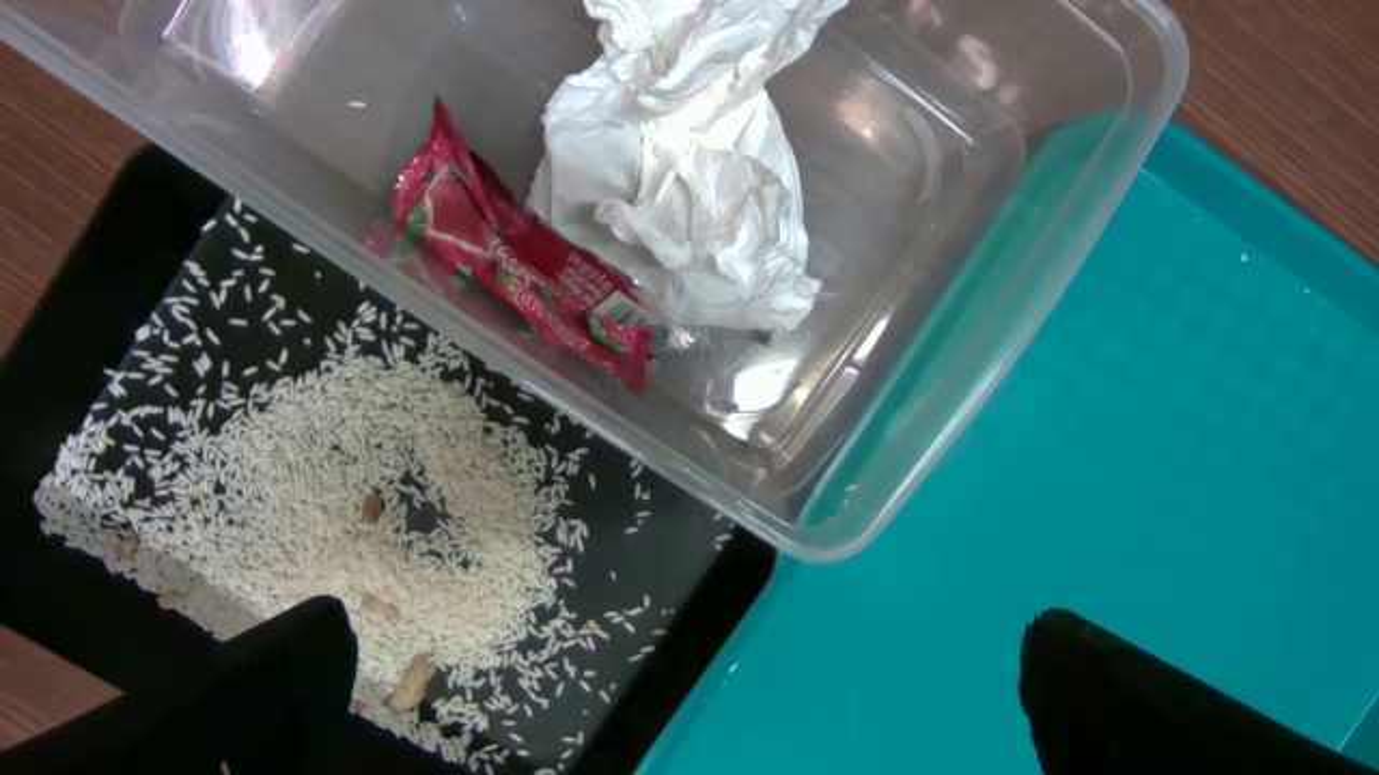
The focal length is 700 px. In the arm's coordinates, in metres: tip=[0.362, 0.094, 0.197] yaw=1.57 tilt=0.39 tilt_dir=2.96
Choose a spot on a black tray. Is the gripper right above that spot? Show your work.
Black tray: pixel (82, 612)
Spot straight below the gripper: (660, 482)
Offset right in the picture ≈ -0.235 m
Offset up in the picture ≈ -0.076 m
Picture right, in the arm's axes = (cos(yaw), sin(yaw)) = (cos(1.57), sin(1.57)) = (0.001, 1.000)
Picture up, in the arm's axes = (-sin(yaw), cos(yaw)) = (-1.000, 0.001)
Move = offset right · picture right + offset up · picture up = -0.235 · (0.001, 1.000) + (-0.076) · (-1.000, 0.001) = (0.076, -0.235) m
Goal = tip + move = (0.362, 0.094) + (0.076, -0.235) = (0.438, -0.141) m
Length of the move = √(0.076² + (-0.235)²) = 0.247 m
Lined up (within 0.02 m)? 0.247 ≥ 0.02, so no
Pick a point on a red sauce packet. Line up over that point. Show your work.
Red sauce packet: pixel (457, 207)
Spot straight below the gripper: (660, 482)
Offset right in the picture ≈ -0.072 m
Offset up in the picture ≈ 0.086 m
Picture right, in the arm's axes = (cos(yaw), sin(yaw)) = (cos(1.57), sin(1.57)) = (0.001, 1.000)
Picture up, in the arm's axes = (-sin(yaw), cos(yaw)) = (-1.000, 0.001)
Move = offset right · picture right + offset up · picture up = -0.072 · (0.001, 1.000) + 0.086 · (-1.000, 0.001) = (-0.086, -0.072) m
Goal = tip + move = (0.362, 0.094) + (-0.086, -0.072) = (0.276, 0.022) m
Length of the move = √((-0.086)² + (-0.072)²) = 0.112 m
Already lined up (within 0.02 m)? 0.112 ≥ 0.02, so no
